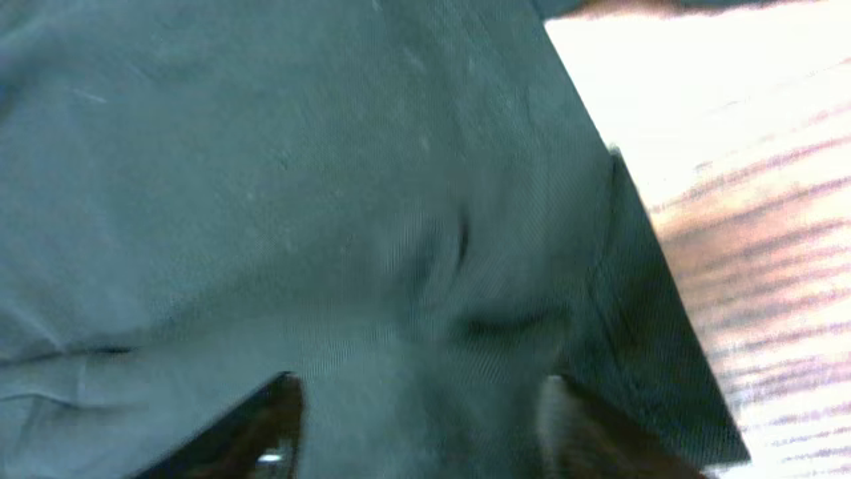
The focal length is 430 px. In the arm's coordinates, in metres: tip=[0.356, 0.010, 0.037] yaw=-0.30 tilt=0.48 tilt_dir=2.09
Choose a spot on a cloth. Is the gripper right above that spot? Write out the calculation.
Cloth: at (317, 193)
Spot straight below the gripper: (474, 332)
Error right in the image: about -0.059 m
Error up in the image: about 0.044 m
Image right, in the arm's axes = (cos(yaw), sin(yaw)) = (cos(-0.30), sin(-0.30)) = (0.955, -0.296)
Image up, in the arm's axes = (-sin(yaw), cos(yaw)) = (0.296, 0.955)
Move = error right * image right + error up * image up = -0.059 * (0.955, -0.296) + 0.044 * (0.296, 0.955) = (-0.043, 0.059) m
Target = tip + move = (0.356, 0.010) + (-0.043, 0.059) = (0.313, 0.069) m
Distance to move = sqrt((-0.043)^2 + 0.059^2) = 0.073 m
Lined up (within 0.02 m)? 0.073 >= 0.02, so no
